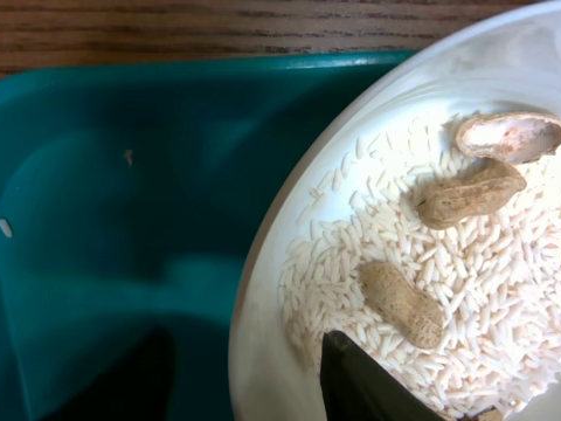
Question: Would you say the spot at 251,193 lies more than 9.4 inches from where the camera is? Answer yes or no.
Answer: no

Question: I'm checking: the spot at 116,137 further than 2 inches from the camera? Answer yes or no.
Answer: yes

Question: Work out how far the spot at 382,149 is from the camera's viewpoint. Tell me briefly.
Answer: 3.8 inches or so.

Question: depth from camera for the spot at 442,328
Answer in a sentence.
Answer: I'd say 4.1 inches.

